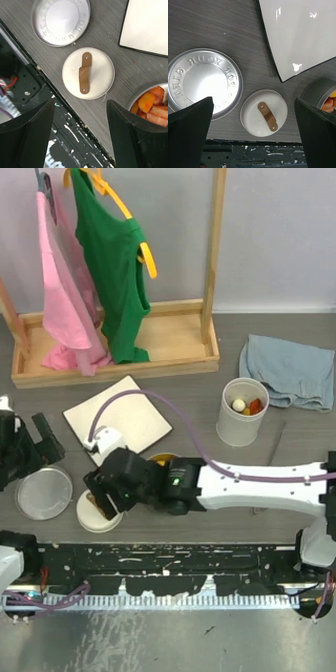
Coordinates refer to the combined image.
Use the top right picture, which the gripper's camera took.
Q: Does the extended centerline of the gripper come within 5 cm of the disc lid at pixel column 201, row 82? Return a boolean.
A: false
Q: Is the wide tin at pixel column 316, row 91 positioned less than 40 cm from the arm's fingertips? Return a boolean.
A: true
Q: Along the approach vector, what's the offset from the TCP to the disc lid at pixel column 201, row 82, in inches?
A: roughly 3.2 in
